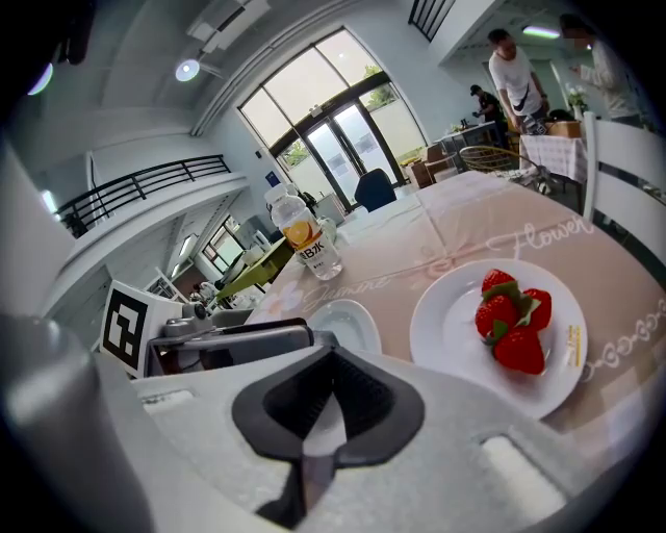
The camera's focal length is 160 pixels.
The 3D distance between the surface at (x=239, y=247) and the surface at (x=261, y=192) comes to 2.2 m.
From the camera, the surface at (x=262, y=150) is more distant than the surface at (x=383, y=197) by 2.0 m.
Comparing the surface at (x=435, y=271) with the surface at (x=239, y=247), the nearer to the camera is the surface at (x=435, y=271).
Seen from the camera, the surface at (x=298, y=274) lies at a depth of 0.4 m.
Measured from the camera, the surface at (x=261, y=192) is 3.9 m away.
